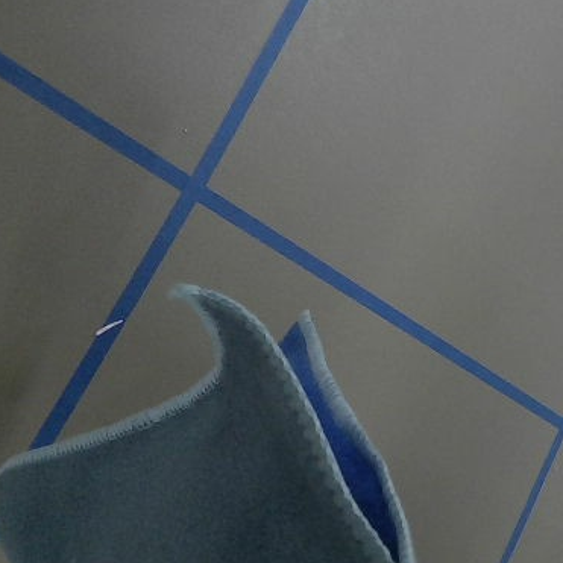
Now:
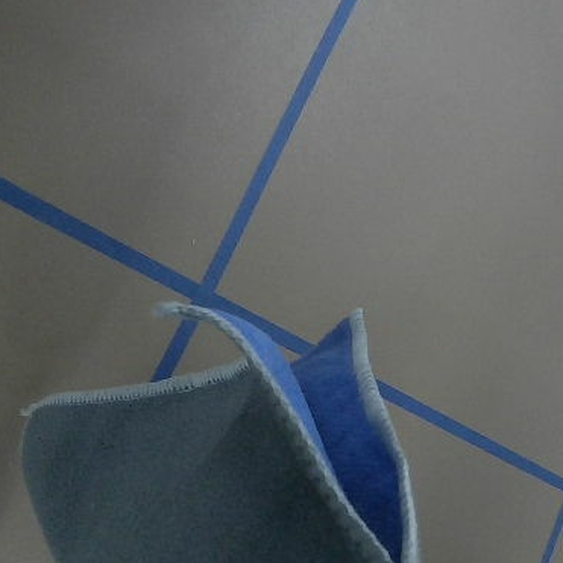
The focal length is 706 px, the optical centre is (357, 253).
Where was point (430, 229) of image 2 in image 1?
[436, 144]
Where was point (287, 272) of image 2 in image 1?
[285, 173]
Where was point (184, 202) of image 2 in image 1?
[178, 87]
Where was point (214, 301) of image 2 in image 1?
[205, 195]
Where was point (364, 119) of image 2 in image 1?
[374, 17]
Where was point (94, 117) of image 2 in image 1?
out of view
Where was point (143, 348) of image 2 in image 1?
[129, 238]
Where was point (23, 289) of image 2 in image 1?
[2, 162]
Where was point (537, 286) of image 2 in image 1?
[544, 214]
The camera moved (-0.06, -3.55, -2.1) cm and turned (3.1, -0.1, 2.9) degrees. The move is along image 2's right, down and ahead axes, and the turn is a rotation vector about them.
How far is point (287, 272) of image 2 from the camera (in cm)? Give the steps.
Same point in image 1: (285, 173)
Lens distortion: small
Without the rotation = (285, 173) rotated by (-3.1, 0.1, -2.9) degrees = (284, 215)
Shift in y = 215 − 272 = -57 px
Pixels from centre = 215 − 253 = -38 px
Depth = (focal length × move down − pixels from centre × move ahead) / shift = (706 × (-3.55) − (-38) × (-2.1)) / (-57) = (-2506.3 − 79.8) / (-57) = -2586.1 / (-57) = 45.4 cm
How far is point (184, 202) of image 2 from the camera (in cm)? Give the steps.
Same point in image 1: (178, 87)
Lens distortion: small
Without the rotation = (178, 87) rotated by (-3.1, 0.1, -2.9) degrees = (174, 136)
Shift in y = 136 − 202 = -66 px
Pixels from centre = 136 − 253 = -117 px
Depth = (focal length × move down − pixels from centre × move ahead) / shift = (706 × (-3.55) − (-117) × (-2.1)) / (-66) = (-2506.3 − 245.7) / (-66) = -2752 / (-66) = 41.7 cm
